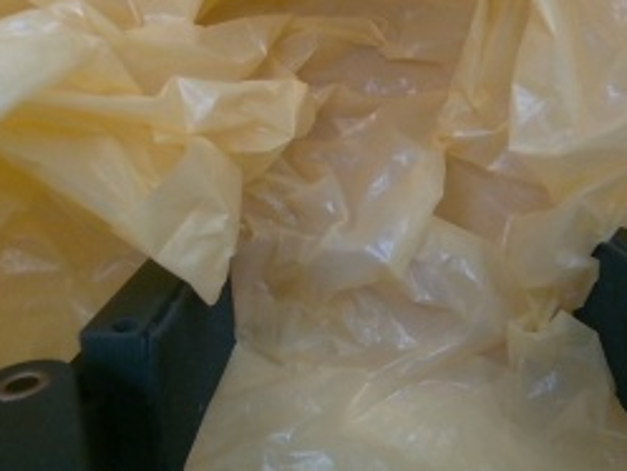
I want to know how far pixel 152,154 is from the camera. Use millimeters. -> Close to 83 millimeters.
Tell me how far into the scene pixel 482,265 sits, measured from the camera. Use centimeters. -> Estimated at 9 centimeters.
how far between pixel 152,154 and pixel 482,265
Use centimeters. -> I get 6 centimeters.
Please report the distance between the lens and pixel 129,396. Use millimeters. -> Roughly 69 millimeters from the viewpoint.
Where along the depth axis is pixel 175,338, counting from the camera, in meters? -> Close to 0.07 meters.
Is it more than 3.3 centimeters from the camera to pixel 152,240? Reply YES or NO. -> YES
